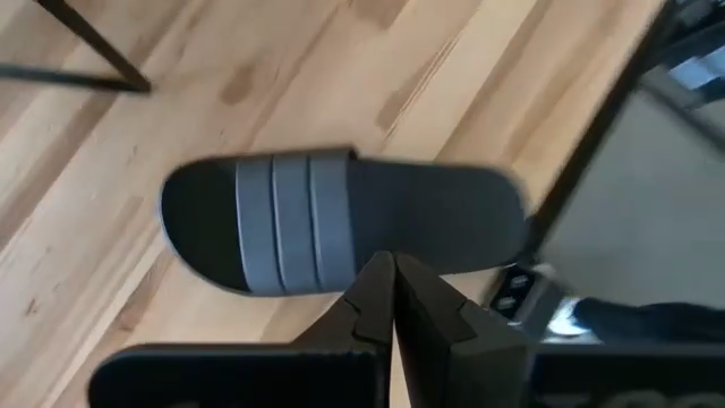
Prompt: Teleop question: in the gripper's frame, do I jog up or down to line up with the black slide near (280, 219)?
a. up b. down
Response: b

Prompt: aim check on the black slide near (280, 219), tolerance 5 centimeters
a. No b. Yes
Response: a

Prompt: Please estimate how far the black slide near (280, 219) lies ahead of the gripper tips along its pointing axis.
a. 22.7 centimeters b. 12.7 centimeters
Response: b

